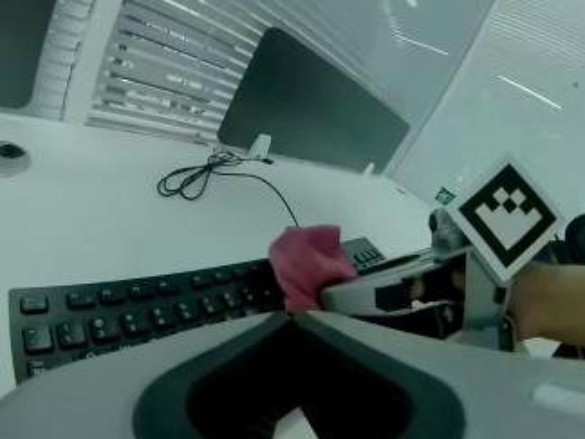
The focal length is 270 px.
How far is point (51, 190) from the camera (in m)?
0.220
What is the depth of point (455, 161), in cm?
109.6
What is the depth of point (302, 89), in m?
0.560
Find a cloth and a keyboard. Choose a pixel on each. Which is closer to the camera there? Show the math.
Cloth: at (307, 261), depth ≈ 23.6 cm
Keyboard: at (136, 308), depth ≈ 15.5 cm
Compare the depths: 15.5 < 23.6
Answer: keyboard
